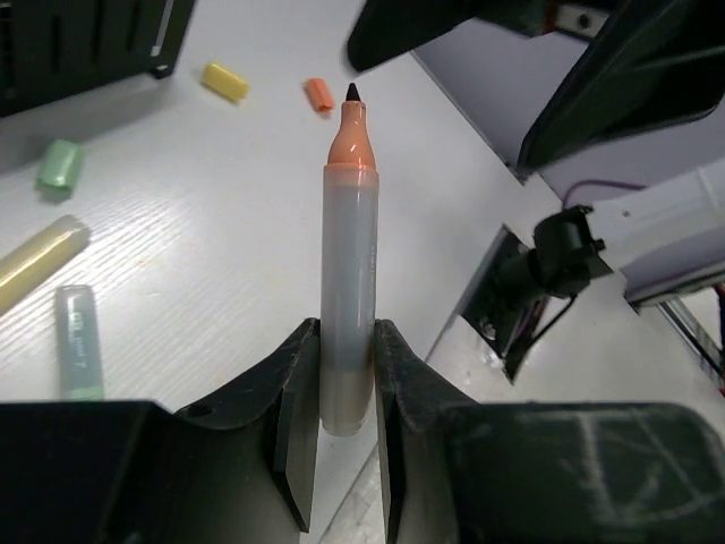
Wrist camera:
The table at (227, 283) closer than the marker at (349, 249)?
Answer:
no
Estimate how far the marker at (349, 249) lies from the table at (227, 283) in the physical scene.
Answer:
around 278 millimetres
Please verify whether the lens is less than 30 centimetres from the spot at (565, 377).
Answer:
no
